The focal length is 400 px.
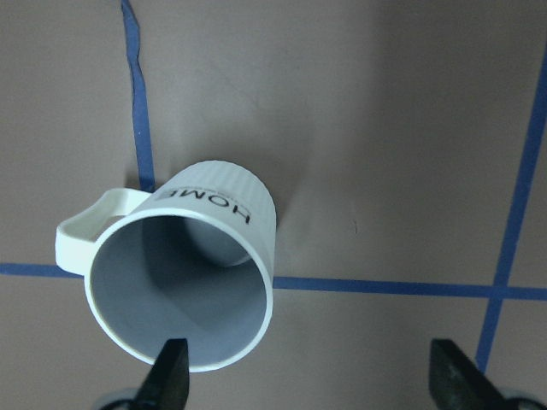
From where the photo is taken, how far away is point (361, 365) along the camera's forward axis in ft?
0.989

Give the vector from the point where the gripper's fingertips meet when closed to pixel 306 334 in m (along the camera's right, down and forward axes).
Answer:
(0.010, 0.038, 0.134)

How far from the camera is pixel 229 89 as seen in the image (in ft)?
0.778

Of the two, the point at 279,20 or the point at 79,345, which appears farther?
the point at 79,345

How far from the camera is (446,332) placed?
0.945 feet

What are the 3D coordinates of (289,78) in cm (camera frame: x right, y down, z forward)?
(0.8, -7.6, 23.3)

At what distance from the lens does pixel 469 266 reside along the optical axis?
26.9 cm

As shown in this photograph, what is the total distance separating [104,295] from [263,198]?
0.321ft

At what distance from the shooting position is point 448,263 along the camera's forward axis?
269 mm

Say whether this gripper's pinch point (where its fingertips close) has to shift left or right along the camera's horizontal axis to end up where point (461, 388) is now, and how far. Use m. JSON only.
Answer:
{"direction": "right", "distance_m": 0.044}

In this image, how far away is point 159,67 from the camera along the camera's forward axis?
0.771 ft

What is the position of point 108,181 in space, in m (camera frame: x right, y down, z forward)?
(-0.110, -0.017, 0.261)

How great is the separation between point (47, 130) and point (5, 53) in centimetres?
4.9

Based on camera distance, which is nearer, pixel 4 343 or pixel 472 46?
pixel 472 46

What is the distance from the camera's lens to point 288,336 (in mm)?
296

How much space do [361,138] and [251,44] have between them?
86 millimetres

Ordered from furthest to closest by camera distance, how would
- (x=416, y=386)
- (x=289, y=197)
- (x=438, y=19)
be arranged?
(x=416, y=386), (x=289, y=197), (x=438, y=19)

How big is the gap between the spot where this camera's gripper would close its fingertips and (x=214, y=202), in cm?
7.4

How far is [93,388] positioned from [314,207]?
0.779ft

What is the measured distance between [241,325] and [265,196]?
7.6 cm

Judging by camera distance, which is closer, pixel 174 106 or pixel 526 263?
pixel 174 106

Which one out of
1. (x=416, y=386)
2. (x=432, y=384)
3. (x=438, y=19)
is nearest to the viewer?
(x=432, y=384)

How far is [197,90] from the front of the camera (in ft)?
0.782

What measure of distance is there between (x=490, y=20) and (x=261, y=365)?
274mm

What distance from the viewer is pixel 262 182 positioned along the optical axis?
0.841 feet

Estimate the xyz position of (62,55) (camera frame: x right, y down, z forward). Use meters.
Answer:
(-0.127, -0.090, 0.235)

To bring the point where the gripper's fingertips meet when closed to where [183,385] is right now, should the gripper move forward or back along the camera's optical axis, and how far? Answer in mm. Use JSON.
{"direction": "back", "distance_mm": 22}
